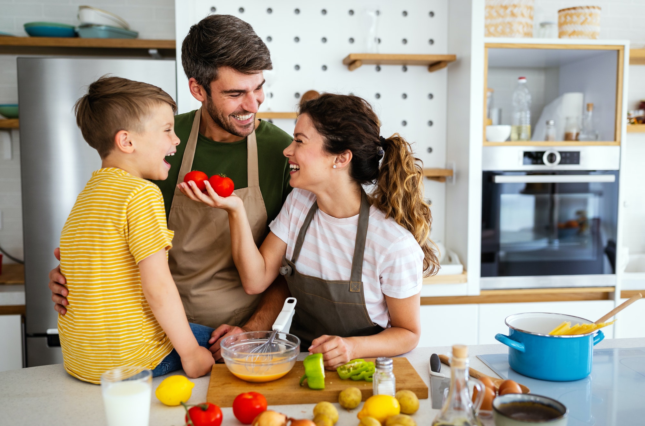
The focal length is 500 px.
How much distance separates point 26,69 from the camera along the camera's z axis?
7.66ft

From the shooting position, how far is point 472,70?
266 centimetres

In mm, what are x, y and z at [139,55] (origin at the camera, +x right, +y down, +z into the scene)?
(-1108, -957, 3002)

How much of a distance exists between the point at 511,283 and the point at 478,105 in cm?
99

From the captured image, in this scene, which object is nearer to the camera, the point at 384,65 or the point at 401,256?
the point at 401,256

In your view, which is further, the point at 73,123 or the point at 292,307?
the point at 73,123

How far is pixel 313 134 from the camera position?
1464mm

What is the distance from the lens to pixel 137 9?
305 cm

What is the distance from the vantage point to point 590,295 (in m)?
2.75

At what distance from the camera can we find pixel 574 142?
2.67m

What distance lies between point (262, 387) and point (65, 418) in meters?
0.39

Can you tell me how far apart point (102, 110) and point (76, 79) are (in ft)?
4.51

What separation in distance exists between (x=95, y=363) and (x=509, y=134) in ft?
7.80

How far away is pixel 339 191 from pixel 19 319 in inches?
77.2

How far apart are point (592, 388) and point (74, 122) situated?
2.34 m

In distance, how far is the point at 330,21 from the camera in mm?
2971

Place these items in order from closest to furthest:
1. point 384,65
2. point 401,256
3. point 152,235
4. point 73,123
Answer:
point 152,235, point 401,256, point 73,123, point 384,65

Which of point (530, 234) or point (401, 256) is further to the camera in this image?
point (530, 234)

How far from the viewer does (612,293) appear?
2.75m

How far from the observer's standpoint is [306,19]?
2957 mm

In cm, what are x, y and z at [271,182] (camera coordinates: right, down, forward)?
(-17, -10, 165)

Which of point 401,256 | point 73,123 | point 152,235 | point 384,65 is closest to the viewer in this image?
point 152,235

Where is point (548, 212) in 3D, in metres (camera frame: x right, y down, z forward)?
(1.24, -0.01, 2.71)
